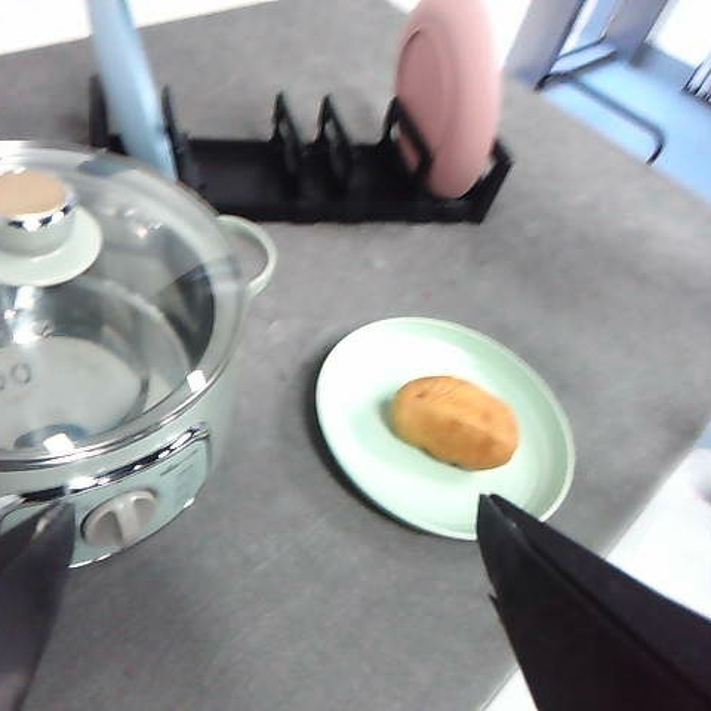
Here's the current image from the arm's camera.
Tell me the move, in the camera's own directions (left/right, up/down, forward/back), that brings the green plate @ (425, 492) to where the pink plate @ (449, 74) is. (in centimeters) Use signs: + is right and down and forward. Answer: [+3.9, -34.6, +9.2]
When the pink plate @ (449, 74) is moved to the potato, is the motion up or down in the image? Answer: down
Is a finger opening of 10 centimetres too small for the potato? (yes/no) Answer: no
